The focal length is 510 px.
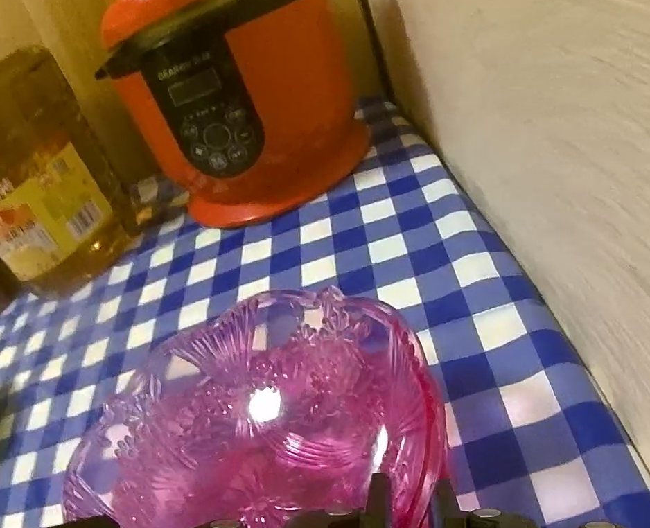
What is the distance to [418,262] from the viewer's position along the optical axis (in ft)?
1.212

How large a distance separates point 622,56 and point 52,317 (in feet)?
1.854

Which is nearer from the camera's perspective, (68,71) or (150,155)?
(68,71)

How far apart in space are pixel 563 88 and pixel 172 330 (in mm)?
338

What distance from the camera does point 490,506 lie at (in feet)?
0.703

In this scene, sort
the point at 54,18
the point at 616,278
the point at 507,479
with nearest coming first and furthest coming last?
the point at 616,278 < the point at 507,479 < the point at 54,18

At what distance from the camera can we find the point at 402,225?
0.412m

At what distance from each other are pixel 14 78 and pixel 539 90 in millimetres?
479

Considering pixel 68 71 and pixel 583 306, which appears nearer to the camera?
pixel 583 306

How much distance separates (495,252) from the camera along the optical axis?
34.7cm

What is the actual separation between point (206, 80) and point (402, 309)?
238 mm

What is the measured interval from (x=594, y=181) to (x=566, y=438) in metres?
0.126

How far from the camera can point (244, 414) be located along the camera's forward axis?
0.223m

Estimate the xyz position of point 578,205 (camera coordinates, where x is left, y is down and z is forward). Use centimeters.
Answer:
(-11.5, -3.1, 21.9)

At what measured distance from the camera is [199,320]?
40.9 centimetres

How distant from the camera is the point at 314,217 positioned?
18.29 inches

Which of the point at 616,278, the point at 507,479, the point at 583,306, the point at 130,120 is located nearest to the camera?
the point at 616,278

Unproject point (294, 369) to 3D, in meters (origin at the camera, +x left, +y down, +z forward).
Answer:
(0.013, 0.045, 0.220)

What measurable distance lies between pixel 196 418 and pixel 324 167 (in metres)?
0.311

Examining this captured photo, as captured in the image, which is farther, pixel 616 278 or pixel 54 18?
pixel 54 18

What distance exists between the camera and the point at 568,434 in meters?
0.226

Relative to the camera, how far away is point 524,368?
0.267 metres

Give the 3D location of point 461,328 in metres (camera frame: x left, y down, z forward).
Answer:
(-0.082, 0.038, 0.306)
